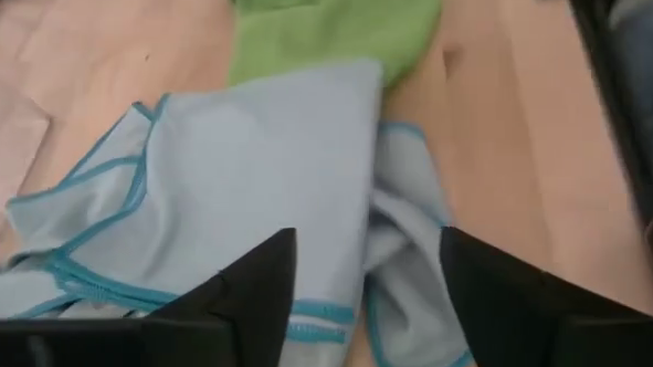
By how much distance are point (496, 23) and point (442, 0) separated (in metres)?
0.050

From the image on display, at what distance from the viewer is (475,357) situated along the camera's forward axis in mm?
85

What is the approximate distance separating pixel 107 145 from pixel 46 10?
297 millimetres

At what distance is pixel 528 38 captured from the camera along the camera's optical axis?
0.250 m

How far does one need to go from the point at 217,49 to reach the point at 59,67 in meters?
0.216

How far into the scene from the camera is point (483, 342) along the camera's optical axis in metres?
0.081

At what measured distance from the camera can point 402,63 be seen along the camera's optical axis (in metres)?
0.260

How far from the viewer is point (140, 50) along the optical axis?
0.384 m

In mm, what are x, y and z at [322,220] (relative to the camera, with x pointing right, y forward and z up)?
(-2, 210, -22)

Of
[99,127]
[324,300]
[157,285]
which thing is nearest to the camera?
[324,300]

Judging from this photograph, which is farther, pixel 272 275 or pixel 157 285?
pixel 157 285

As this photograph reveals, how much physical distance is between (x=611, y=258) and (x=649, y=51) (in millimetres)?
141

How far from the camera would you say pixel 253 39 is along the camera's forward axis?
30.4cm

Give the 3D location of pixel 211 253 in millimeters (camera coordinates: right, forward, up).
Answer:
(-73, 230, -45)

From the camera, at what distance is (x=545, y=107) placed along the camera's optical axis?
0.226m

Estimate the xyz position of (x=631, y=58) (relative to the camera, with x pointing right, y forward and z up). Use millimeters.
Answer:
(196, 222, 81)

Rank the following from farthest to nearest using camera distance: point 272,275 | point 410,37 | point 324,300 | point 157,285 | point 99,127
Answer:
point 99,127
point 410,37
point 157,285
point 324,300
point 272,275

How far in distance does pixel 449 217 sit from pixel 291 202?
0.096m

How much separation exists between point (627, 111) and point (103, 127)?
42.3 centimetres

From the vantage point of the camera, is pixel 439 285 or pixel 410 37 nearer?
pixel 439 285

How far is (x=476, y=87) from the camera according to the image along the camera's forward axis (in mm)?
247

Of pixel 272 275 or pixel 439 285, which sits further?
pixel 439 285

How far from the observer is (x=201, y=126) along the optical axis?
0.285m
